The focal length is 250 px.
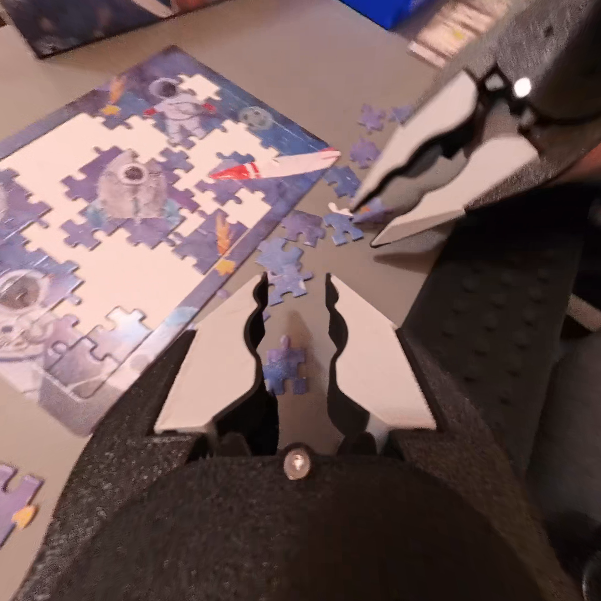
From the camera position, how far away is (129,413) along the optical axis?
2.54 inches

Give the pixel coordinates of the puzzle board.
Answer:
[136,201]

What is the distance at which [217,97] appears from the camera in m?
0.25

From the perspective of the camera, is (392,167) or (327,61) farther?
(327,61)

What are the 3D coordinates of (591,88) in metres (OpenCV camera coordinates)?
(0.138, -0.100, 0.119)

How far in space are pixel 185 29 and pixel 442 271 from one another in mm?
370

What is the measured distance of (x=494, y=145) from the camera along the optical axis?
0.14 meters

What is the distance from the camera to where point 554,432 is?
0.16 m

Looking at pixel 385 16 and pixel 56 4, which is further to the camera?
pixel 385 16

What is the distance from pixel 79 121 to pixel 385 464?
1.071 ft

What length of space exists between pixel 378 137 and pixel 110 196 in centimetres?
25.5

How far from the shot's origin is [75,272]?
0.18 meters

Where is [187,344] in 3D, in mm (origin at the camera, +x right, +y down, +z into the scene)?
(-39, 15, 86)

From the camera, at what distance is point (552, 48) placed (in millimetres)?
126

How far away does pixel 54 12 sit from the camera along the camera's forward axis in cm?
22.2

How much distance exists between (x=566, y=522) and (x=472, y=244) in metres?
0.18

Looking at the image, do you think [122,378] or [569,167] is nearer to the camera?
[569,167]

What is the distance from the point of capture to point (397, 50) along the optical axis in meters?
0.32
